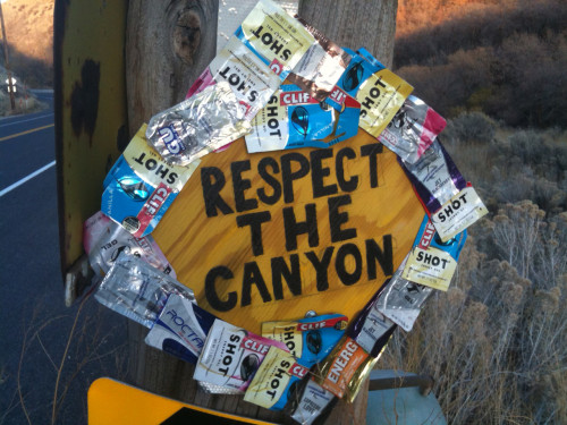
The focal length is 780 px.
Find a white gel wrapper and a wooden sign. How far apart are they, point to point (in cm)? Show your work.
White gel wrapper: pixel (197, 125), depth ≈ 70.5 cm
Wooden sign: pixel (289, 230), depth ≈ 75.2 cm
Gap across the image ≈ 12.7 cm
Depth gap = 75.2 − 70.5 = 4.7 cm
Straight-line distance = √(gap across the image² + depth gap²) = √(12.7² + 4.7²) = 13.5 cm
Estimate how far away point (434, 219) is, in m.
0.783
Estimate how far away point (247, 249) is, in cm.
74.1
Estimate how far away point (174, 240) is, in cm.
71.9
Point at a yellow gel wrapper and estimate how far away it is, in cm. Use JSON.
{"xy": [345, 368], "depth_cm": 79.1}
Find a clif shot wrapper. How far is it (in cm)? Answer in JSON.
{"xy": [142, 187], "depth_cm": 69.8}
